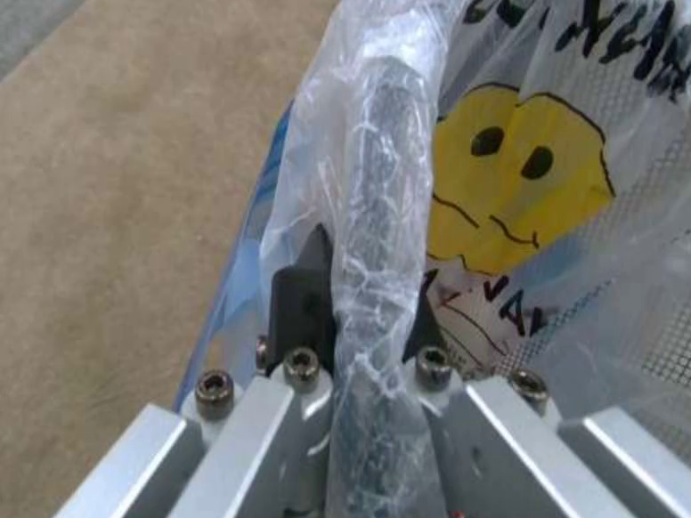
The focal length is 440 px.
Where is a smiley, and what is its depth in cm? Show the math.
Position in the image: (520, 174)
Opposite edges: (518, 264), (527, 98)
Apparent span = √((527 − 518)² + (264 − 98)²) = 166 px
Physical span ≈ 7.3 cm
Distance = focal length × physical span / apparent span = 440 × 7.3 / 166 = 19.3 cm
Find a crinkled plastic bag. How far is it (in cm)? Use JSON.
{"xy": [505, 131], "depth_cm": 17.8}
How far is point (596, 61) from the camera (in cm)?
15.5
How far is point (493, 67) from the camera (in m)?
0.159
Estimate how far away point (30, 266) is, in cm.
48.4
